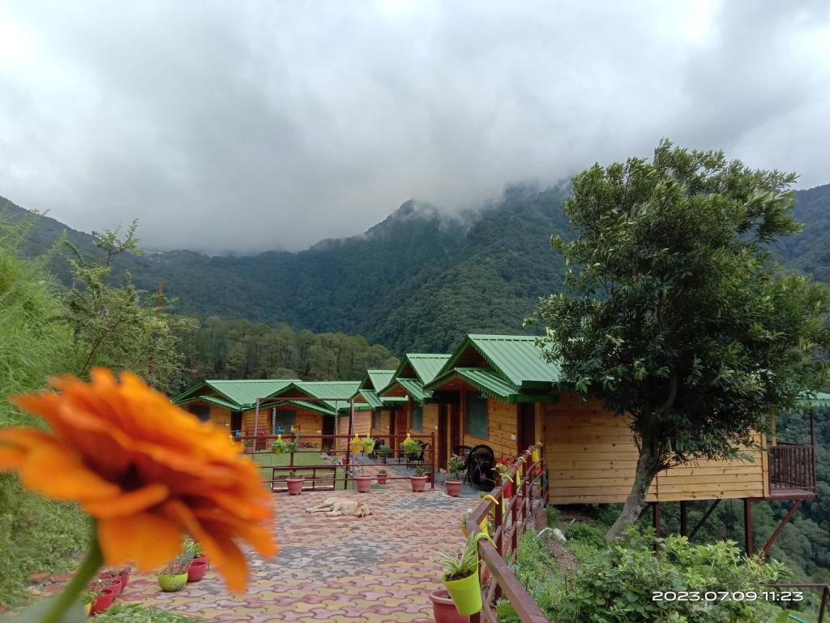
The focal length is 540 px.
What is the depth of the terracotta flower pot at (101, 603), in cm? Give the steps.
Edge pixels: (90, 612), (114, 592)
Actual size ≈ 25.6 cm
Size in pixels = √((114 − 90)² + (612 − 592)²) = 31 px
Depth = focal length × actual size ÷ size in pixels = 540 × 25.6 ÷ 31 = 445.9 cm
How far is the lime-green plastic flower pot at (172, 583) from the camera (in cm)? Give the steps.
Edge pixels: (157, 582), (187, 580)
Actual size ≈ 29.6 cm
Size in pixels = √((187 − 157)² + (582 − 580)²) = 30 px
Depth = focal length × actual size ÷ size in pixels = 540 × 29.6 ÷ 30 = 532.8 cm
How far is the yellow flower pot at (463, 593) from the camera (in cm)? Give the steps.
Edge pixels: (460, 578), (471, 615)
Actual size ≈ 24.9 cm
Size in pixels = √((471 − 460)² + (615 − 578)²) = 39 px
Depth = focal length × actual size ÷ size in pixels = 540 × 24.9 ÷ 39 = 344.8 cm
